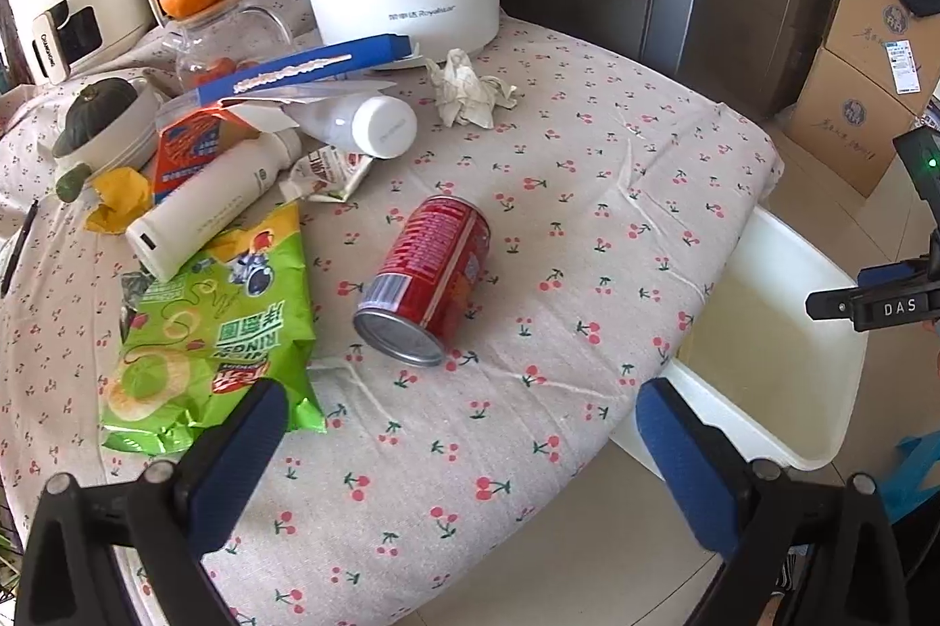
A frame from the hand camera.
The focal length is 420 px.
gripper opening for the red can at pixel (409, 314) (cm): 4.7
the red can at pixel (409, 314) range from camera (cm): 18.9
the red can at pixel (409, 314) max extent (cm): 9.4
